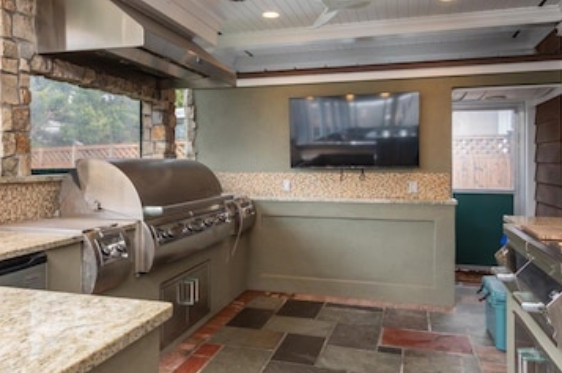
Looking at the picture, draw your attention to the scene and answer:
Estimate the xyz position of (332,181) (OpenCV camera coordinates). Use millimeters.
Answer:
(493, -56, 4608)

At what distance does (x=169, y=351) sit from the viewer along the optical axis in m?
3.22

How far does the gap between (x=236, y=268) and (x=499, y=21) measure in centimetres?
313

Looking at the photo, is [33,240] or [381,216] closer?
[33,240]

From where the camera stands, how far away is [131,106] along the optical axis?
12.9 feet

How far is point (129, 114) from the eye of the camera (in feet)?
12.9

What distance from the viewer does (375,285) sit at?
175 inches

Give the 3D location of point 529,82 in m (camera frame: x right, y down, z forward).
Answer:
(2.14, -0.91, 4.17)

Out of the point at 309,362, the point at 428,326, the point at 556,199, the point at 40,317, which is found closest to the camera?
the point at 40,317

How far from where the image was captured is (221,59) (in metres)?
5.31

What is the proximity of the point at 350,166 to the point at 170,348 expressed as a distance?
7.33ft

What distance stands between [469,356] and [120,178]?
8.36 ft

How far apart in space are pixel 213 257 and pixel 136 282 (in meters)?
1.19

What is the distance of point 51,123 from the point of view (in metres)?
3.02

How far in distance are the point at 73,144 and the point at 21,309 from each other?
238 cm

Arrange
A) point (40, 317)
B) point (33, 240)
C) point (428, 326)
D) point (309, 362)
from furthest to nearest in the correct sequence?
1. point (428, 326)
2. point (309, 362)
3. point (33, 240)
4. point (40, 317)

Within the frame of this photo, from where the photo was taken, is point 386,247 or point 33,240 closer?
point 33,240

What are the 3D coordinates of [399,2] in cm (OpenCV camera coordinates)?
(93, -147, 373)

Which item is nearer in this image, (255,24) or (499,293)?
(499,293)

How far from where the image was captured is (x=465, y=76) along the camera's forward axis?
4252 millimetres

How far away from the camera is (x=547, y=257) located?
1963 mm

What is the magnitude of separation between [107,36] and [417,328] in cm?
306

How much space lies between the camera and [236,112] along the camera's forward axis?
4.82 meters
